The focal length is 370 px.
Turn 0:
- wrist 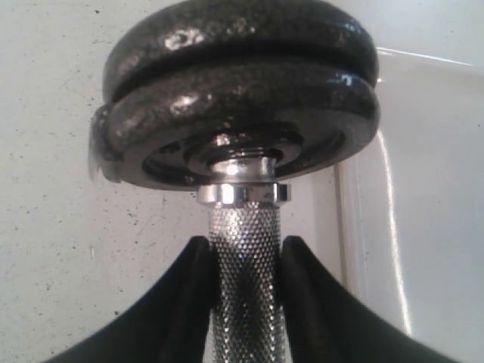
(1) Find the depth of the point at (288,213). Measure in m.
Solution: 0.191
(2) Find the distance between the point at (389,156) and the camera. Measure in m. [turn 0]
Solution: 0.234
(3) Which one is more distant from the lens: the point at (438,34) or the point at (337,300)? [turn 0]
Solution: point at (438,34)
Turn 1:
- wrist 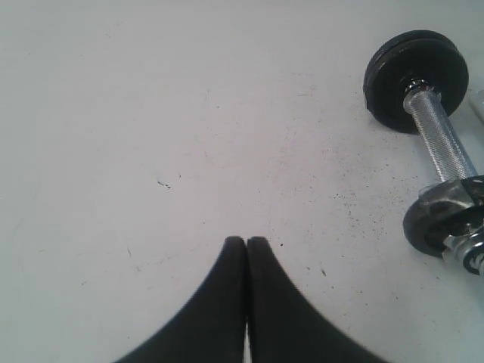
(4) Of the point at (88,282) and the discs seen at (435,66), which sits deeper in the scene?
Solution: discs seen at (435,66)
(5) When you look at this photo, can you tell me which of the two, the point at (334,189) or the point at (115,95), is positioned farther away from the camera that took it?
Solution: point at (115,95)
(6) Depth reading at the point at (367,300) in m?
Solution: 0.247
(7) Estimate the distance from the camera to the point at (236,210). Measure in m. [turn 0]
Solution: 0.090
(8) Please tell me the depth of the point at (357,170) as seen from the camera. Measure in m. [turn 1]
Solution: 0.336
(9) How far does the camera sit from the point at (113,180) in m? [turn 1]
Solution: 0.311
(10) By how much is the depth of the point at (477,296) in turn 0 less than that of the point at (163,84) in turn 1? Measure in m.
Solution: 0.174
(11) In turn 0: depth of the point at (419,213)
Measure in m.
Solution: 0.239
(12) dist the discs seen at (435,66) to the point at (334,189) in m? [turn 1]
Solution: 0.150
